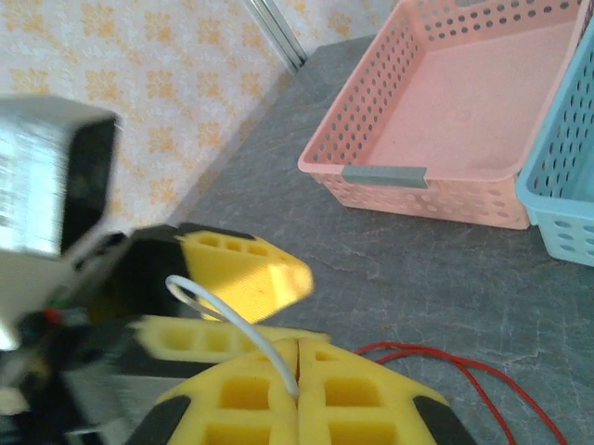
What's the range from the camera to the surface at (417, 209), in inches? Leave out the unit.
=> 13.3
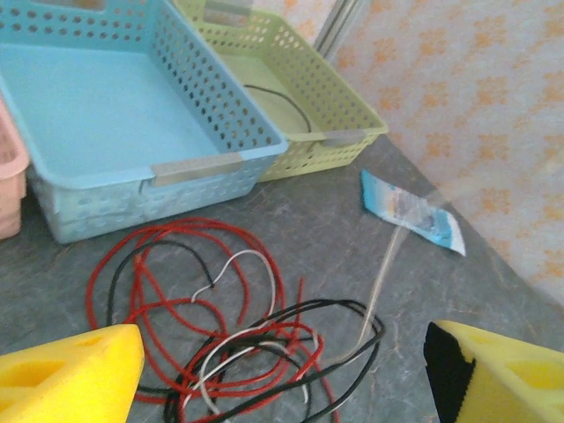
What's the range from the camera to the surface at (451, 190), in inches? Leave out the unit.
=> 26.1
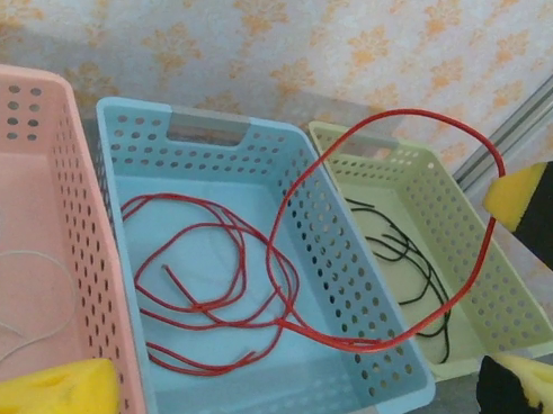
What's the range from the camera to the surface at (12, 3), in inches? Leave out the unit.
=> 14.5
